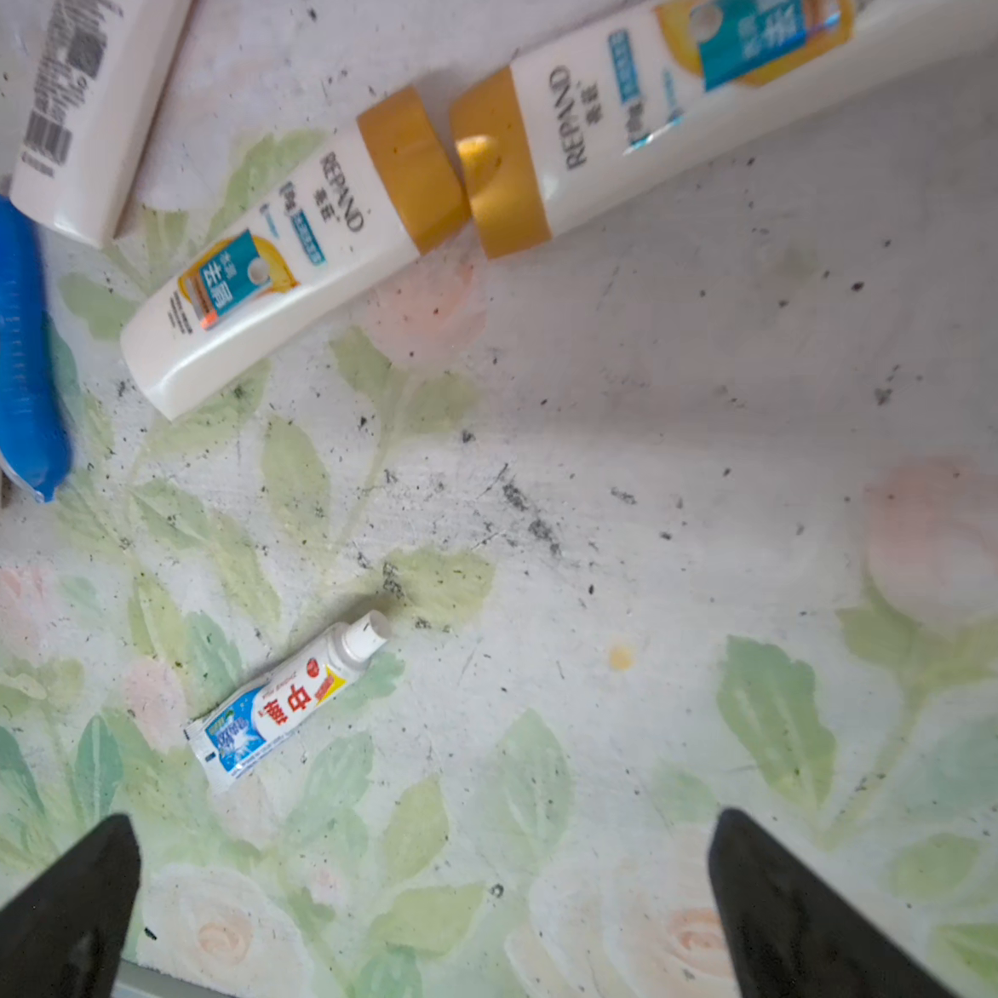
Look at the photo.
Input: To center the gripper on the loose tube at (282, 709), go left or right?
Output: left
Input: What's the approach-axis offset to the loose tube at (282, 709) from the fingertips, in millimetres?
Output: about 91 mm
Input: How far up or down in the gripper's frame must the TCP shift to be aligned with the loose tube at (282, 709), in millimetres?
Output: down 64 mm
